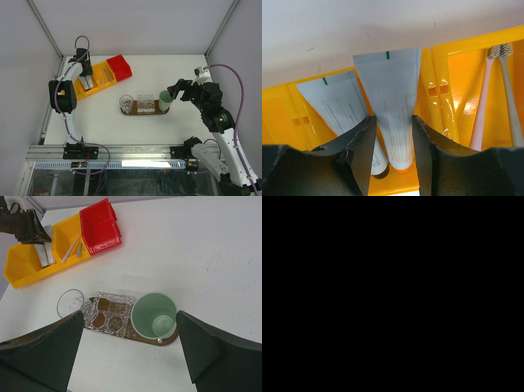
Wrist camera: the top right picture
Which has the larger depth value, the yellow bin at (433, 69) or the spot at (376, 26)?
The spot at (376, 26) is farther.
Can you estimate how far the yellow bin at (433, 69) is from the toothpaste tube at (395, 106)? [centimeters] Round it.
Around 4 cm, point to point.
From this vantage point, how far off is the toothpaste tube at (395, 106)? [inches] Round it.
Looks like 5 in.
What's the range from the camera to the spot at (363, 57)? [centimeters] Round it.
It's roughly 11 cm from the lens.
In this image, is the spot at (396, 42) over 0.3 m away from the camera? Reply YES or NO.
NO.
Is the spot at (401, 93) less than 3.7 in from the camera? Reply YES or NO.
NO.
